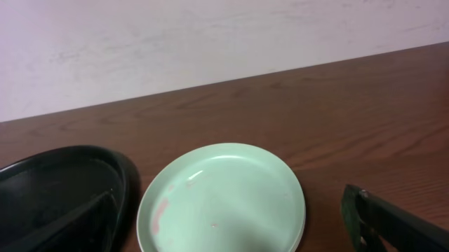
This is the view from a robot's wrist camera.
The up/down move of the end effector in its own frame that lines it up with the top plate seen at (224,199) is 5 inches down.
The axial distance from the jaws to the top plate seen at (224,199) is 6 inches.
